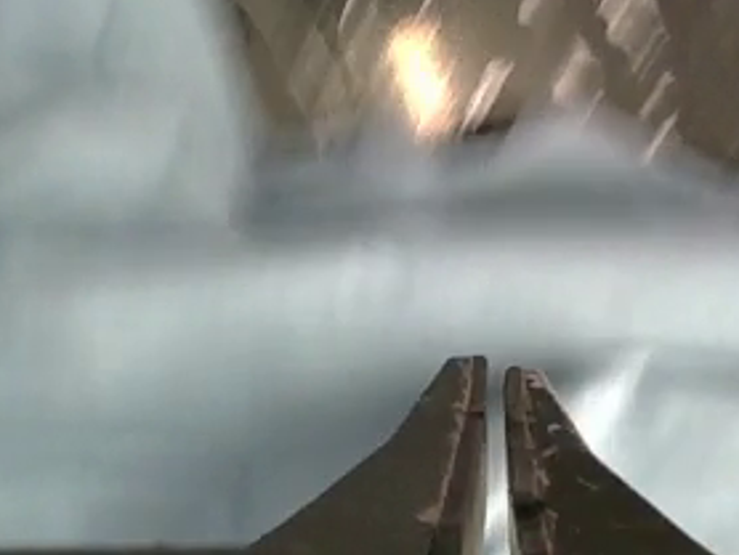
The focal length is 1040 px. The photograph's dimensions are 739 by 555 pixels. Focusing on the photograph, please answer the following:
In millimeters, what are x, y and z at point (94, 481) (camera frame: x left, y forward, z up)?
(79, 316, -60)

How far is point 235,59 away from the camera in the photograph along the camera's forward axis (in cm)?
34.4

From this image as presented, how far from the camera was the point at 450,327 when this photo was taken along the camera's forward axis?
322 mm

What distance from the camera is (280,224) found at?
12.77 inches

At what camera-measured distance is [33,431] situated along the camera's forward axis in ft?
1.010

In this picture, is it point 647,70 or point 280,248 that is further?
point 647,70

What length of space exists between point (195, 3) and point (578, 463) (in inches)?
10.48

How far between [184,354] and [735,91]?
0.880ft

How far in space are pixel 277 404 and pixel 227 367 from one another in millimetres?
19

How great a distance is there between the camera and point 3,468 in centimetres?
30.7

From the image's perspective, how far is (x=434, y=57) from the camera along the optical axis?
0.374 metres

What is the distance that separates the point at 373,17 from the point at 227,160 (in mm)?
78

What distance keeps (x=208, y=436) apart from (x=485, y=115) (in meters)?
0.156

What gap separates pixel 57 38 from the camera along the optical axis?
1.034ft

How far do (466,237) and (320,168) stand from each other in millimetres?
60

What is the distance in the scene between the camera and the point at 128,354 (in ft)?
1.017

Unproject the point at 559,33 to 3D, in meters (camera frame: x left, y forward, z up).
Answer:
(-0.074, 0.396, 0.095)

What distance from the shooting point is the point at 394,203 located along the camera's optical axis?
0.338 m

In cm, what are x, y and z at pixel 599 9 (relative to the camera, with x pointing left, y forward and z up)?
(-9.1, 40.2, 10.7)
